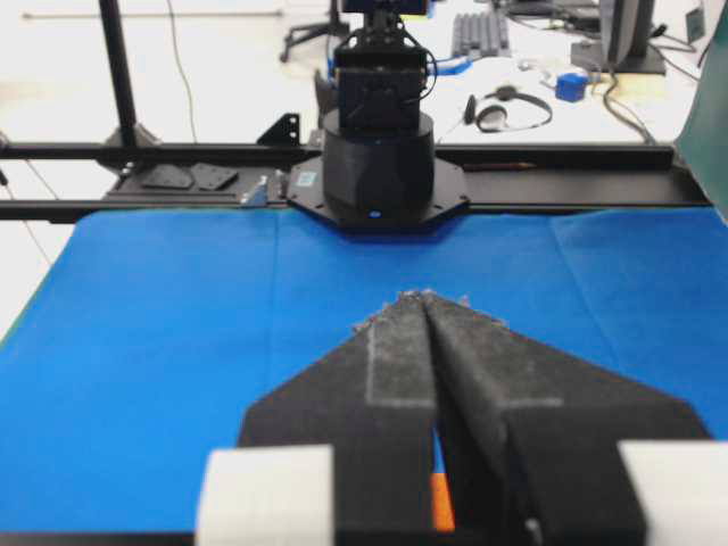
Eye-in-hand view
The spot at pixel (313,281) is at a depth of 69.4 cm.
Measured from the camera, the spot at pixel (652,173) is 91.0 cm away.
In this image, the depth of the spot at pixel (120,507) is roughly 47.1 cm.
